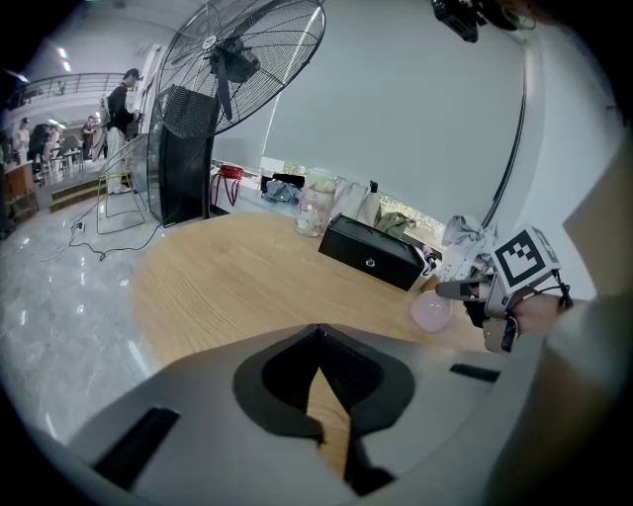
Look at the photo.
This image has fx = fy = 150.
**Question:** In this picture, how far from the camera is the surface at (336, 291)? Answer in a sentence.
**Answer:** The surface at (336, 291) lies at roughly 263 mm from the camera.

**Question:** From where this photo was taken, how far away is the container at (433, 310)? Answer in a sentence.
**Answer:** The container at (433, 310) appears at a camera distance of 225 mm.

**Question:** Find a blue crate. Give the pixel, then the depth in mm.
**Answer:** I can't spot any blue crate.

